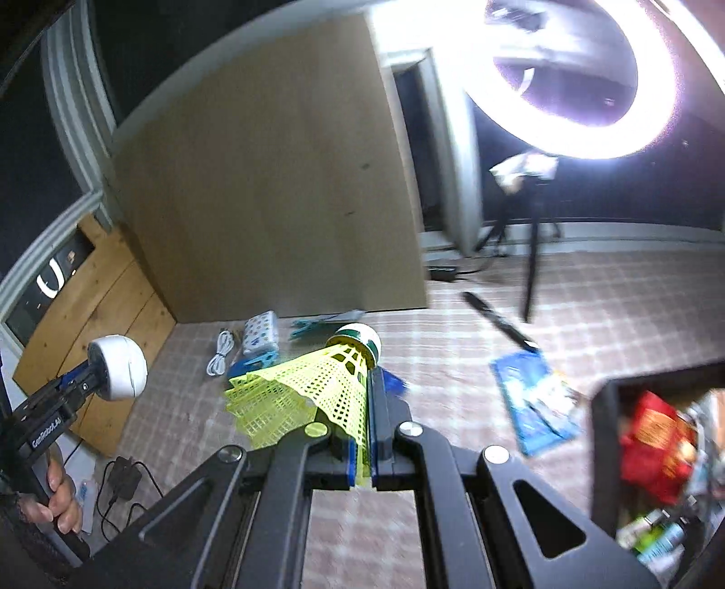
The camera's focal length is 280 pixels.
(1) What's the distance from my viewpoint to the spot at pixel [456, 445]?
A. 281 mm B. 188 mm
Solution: A. 281 mm
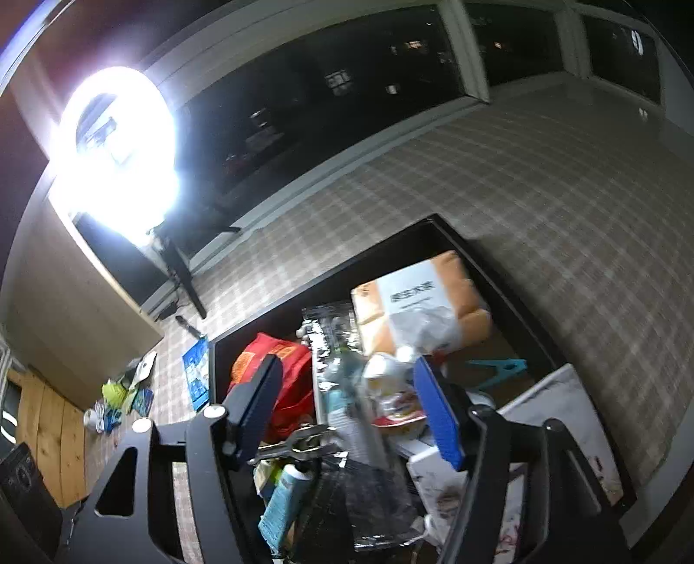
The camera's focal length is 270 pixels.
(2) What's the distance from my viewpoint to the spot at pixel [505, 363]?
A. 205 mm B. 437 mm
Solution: A. 205 mm
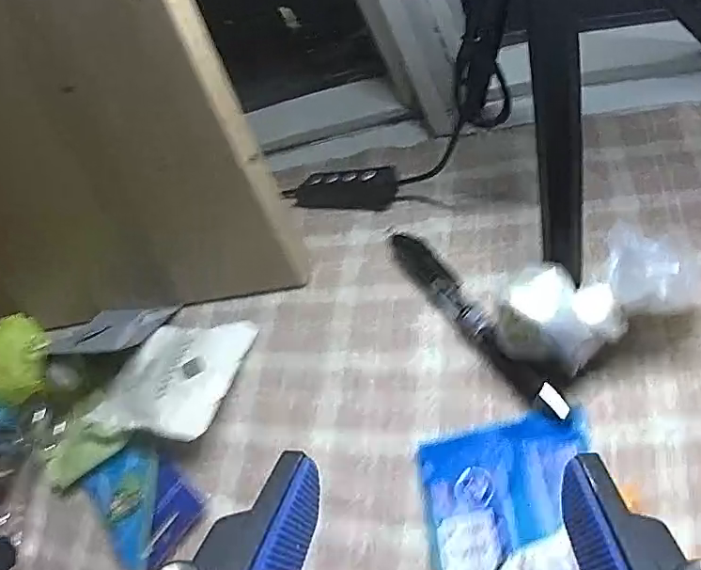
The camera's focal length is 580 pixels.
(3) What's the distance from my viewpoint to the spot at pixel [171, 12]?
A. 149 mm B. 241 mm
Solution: B. 241 mm
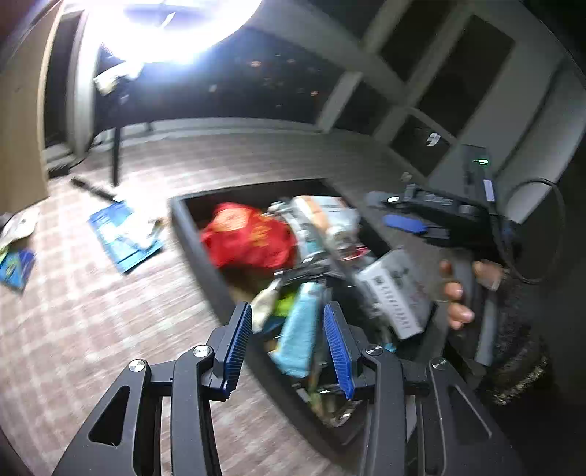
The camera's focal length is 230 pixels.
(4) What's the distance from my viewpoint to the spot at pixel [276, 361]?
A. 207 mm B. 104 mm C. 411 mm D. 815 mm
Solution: A. 207 mm
